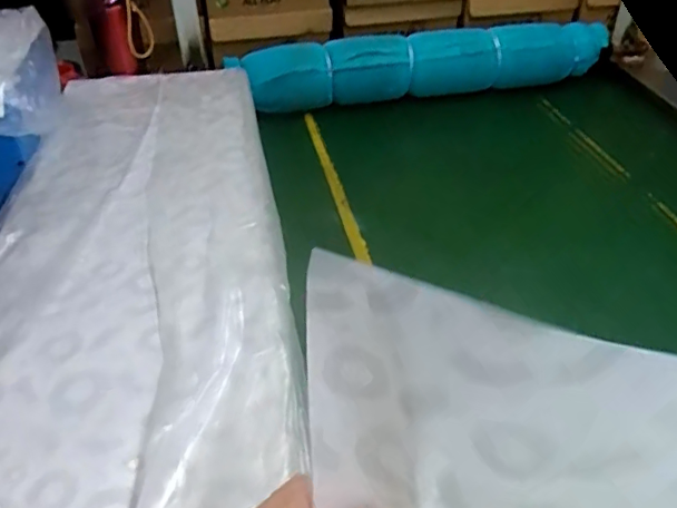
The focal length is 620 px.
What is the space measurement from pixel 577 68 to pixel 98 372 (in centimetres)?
107.8

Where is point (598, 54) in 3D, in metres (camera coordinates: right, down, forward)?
(0.516, -0.397, 1.229)

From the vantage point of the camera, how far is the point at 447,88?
119.0cm

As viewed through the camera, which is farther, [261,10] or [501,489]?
[261,10]

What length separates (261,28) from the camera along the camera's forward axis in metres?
1.14

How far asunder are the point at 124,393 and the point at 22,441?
0.08 metres

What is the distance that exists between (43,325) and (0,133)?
307 millimetres

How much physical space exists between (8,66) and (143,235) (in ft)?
0.98

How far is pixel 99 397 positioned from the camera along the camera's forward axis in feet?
1.76

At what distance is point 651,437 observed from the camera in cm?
27.0

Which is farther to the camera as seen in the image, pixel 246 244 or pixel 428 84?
pixel 428 84

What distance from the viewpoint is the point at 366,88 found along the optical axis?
1151 mm

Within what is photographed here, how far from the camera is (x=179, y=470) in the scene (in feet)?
1.55

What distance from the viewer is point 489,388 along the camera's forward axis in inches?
10.92

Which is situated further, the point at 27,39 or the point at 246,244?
the point at 27,39

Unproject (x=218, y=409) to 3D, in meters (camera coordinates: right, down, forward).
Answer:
(-0.101, 0.131, 0.524)

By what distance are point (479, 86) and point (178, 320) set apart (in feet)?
2.73

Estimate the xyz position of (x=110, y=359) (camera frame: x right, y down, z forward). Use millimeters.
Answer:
(-208, 96, 568)

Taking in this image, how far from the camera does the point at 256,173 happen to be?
0.80 m

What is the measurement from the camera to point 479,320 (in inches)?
10.40

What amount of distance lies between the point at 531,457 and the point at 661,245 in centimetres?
71.8

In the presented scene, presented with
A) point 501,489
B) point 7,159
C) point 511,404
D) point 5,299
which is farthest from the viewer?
point 7,159

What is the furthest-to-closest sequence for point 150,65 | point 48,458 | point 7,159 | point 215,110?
point 150,65 > point 215,110 > point 7,159 > point 48,458
